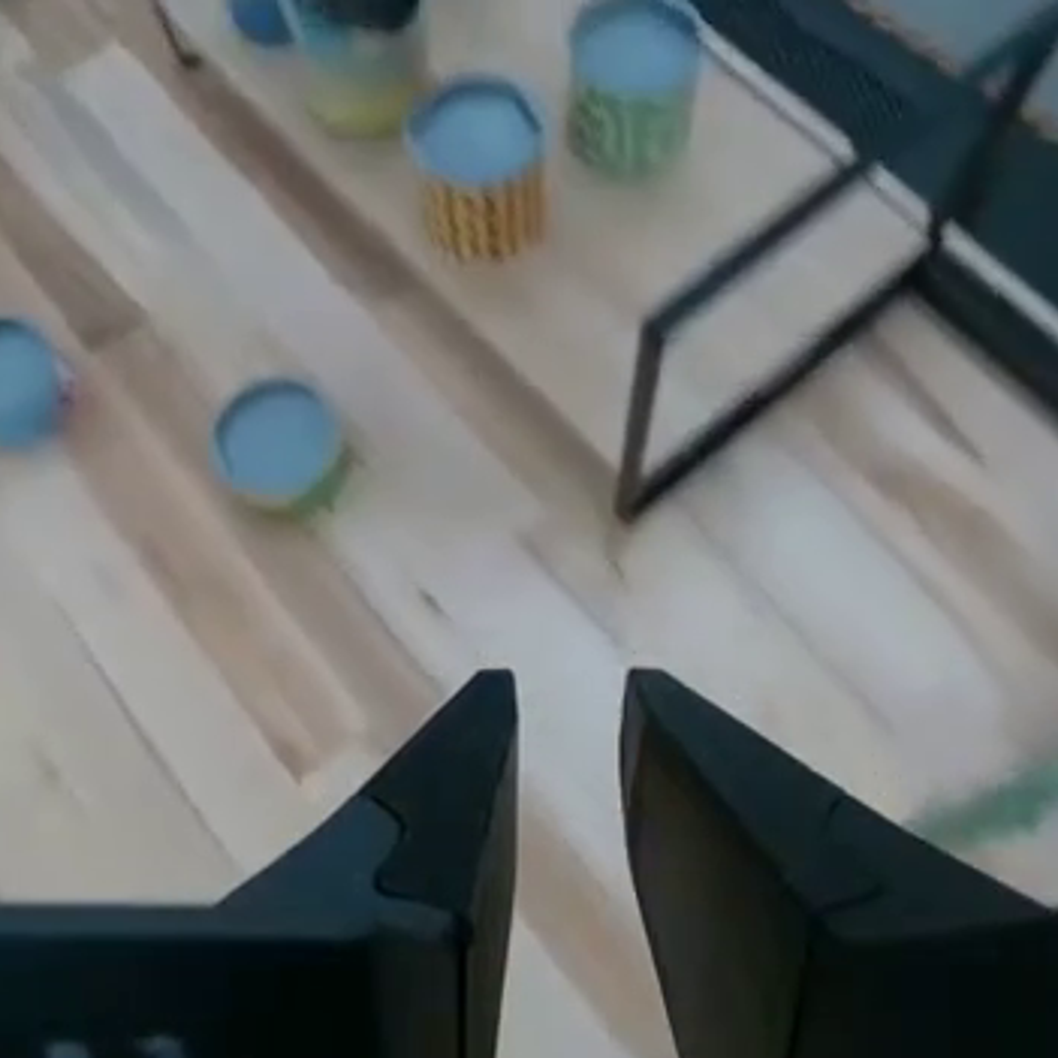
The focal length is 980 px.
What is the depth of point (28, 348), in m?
0.518
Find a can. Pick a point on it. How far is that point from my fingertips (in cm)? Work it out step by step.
Where the fingertips would meet: pixel (575, 719), depth ≈ 10.9 cm
Can: pixel (477, 140), depth ≈ 44.4 cm
Ahead = object depth − fingertip depth = 44.4 − 10.9 = 33.5 cm
Right of the fingertips ≈ -1.2 cm
Down from the fingertips ≈ -20.8 cm
Straight-line distance = √(ahead² + right² + down²) = √(33.5² + (-1.2)² + (-20.8)²) = 39.5 cm
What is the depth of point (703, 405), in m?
0.455
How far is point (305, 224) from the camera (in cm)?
56.0
